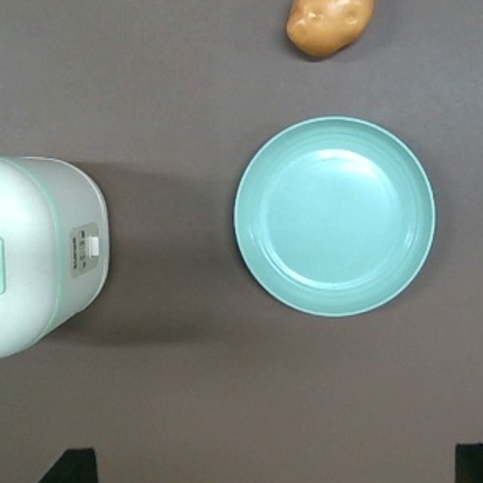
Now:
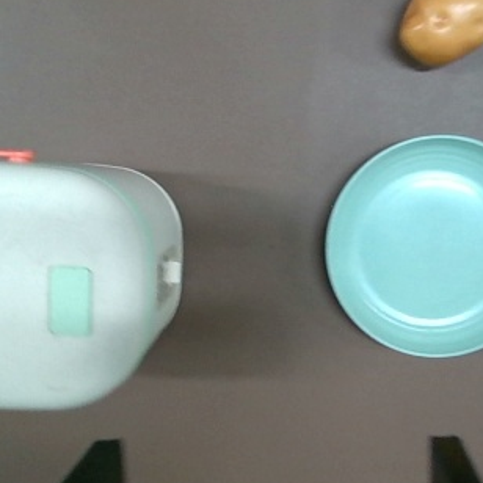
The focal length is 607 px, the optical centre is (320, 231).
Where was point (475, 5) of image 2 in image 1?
[347, 0]
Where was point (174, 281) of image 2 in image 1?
[96, 255]
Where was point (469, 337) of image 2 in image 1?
[368, 298]
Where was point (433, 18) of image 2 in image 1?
[310, 13]
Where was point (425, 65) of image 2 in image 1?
[313, 55]
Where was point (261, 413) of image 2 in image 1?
[189, 374]
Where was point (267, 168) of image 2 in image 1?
[181, 154]
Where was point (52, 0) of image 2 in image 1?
out of view
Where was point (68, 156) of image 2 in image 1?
[7, 152]
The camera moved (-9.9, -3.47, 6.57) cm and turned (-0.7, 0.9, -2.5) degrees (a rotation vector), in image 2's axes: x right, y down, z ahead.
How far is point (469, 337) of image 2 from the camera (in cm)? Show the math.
In image 1: (368, 298)
Lens distortion: small
Without the rotation = (368, 298) rotated by (0.7, -0.9, 2.5) degrees = (356, 292)
Shift in x = 356 − 469 = -113 px
Pixels from centre = 356 − 320 = 36 px
Depth = (focal length × move right − pixels from centre × move ahead) / shift = (607 × (-9.9) − 36 × 6.57) / (-113) = (-6009.3 − 236.52) / (-113) = -6245.82 / (-113) = 55.3 cm
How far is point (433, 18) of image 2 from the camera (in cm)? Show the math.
In image 1: (310, 13)
Lens distortion: small
Without the rotation = (310, 13) rotated by (0.7, -0.9, 2.5) degrees = (310, 4)
Shift in x = 310 − 433 = -123 px
Pixels from centre = 310 − 320 = -10 px
Depth = (focal length × move right − pixels from centre × move ahead) / shift = (607 × (-9.9) − (-10) × 6.57) / (-123) = (-6009.3 − (-65.7)) / (-123) = -5943.6 / (-123) = 48.3 cm
